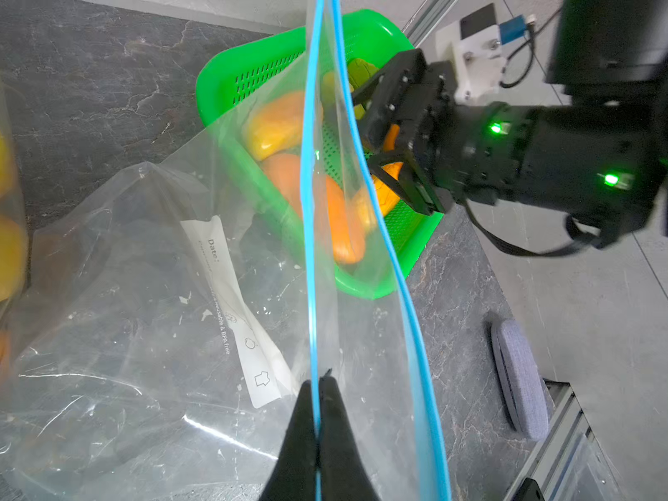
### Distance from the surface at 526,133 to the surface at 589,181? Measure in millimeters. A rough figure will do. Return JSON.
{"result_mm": 40}

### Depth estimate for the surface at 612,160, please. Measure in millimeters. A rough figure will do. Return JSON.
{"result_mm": 144}

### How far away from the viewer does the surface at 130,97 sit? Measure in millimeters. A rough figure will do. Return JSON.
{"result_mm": 286}

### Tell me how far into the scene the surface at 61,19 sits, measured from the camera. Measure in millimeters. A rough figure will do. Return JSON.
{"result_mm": 271}

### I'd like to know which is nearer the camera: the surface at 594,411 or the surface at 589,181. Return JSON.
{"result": "surface at 589,181"}

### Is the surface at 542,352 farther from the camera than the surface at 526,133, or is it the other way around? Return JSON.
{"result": "surface at 542,352"}

